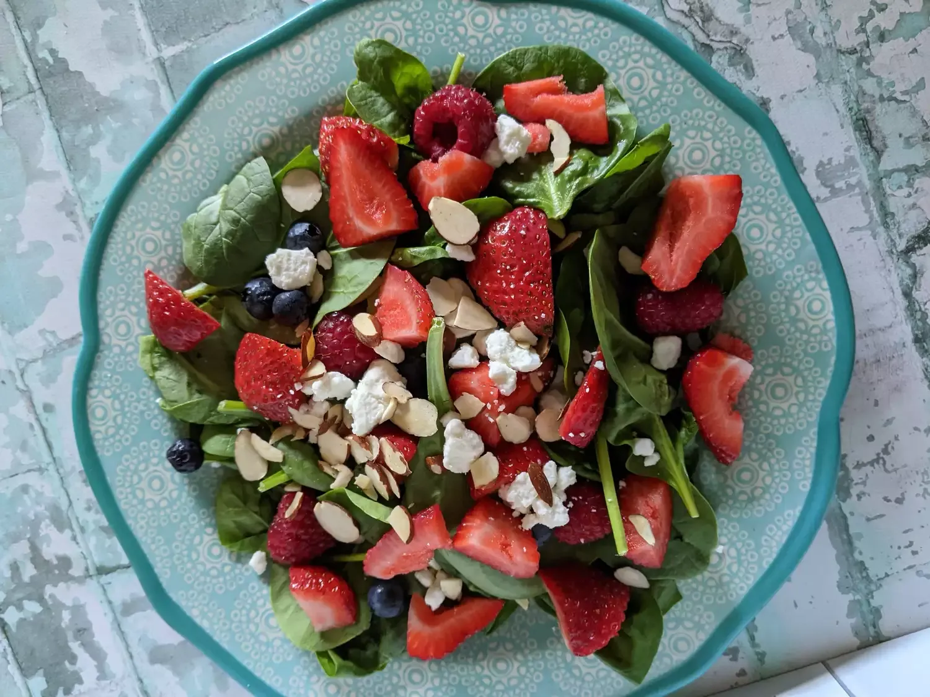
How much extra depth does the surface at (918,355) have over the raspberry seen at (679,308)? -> Roughly 1.7 inches.
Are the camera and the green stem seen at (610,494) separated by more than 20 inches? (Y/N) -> N.
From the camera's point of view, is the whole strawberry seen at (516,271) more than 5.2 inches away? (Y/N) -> Y.
